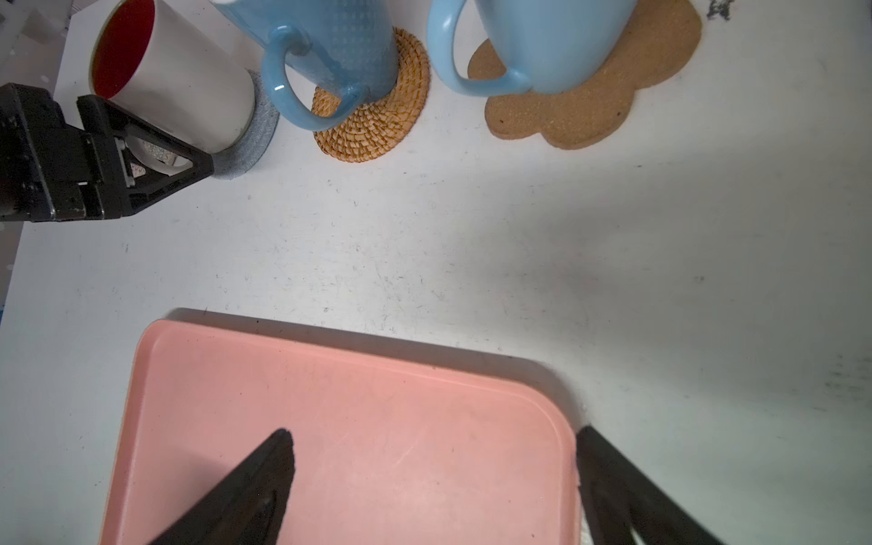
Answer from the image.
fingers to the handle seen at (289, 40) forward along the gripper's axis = 12.7cm
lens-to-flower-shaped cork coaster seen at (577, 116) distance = 18.2cm
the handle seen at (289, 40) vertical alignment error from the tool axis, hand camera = Up 11.6cm
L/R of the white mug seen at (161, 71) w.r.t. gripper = Left
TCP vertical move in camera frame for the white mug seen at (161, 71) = Up
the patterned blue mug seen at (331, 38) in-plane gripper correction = Left 5.9cm / up 12.0cm
